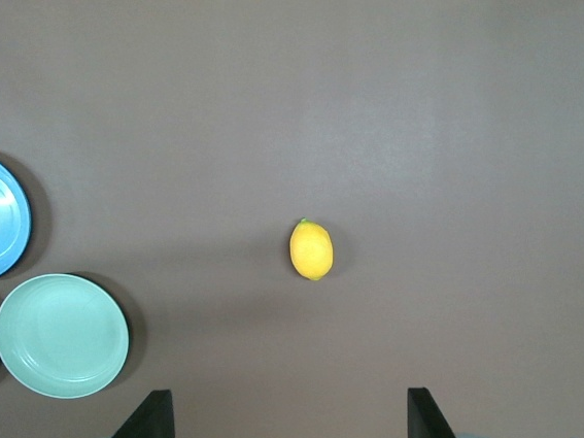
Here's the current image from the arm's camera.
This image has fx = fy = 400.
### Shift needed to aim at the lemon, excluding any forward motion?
right: 0.6 centimeters, up: 1.2 centimeters

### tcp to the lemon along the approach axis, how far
approximately 39.5 centimeters

